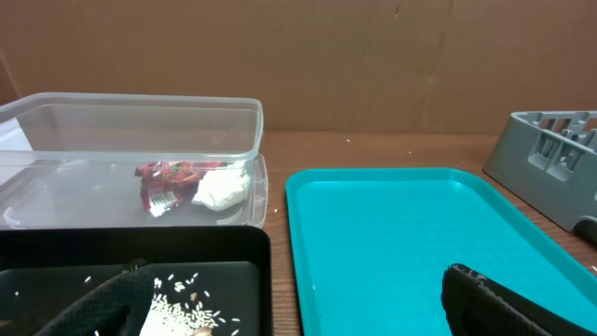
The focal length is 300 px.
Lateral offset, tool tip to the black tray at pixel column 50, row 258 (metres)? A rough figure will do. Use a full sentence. To be in line with the black tray at pixel column 50, row 258, the fingertips should slide 0.24 metres to the left.
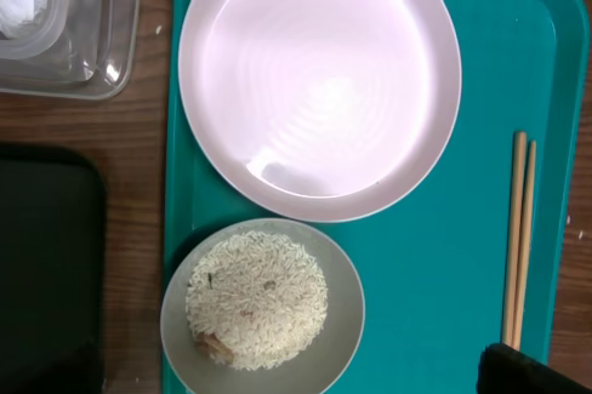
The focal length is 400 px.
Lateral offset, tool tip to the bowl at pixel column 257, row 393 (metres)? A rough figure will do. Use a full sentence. To be in line with the bowl at pixel column 257, row 393, the fingertips should slide 0.02 metres to the left.
